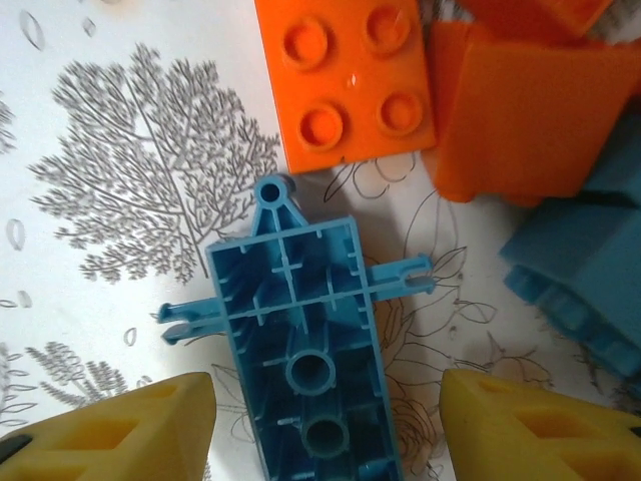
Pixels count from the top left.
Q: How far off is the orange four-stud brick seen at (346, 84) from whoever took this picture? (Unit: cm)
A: Roughly 8.1 cm
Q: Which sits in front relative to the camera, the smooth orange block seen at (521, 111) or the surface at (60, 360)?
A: The smooth orange block seen at (521, 111)
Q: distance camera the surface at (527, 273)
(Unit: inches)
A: Roughly 3.7 in
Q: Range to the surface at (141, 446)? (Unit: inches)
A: Roughly 2.4 in
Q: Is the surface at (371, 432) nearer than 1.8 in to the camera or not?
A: No
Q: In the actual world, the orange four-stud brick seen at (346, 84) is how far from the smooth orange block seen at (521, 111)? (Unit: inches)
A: Roughly 1.4 in
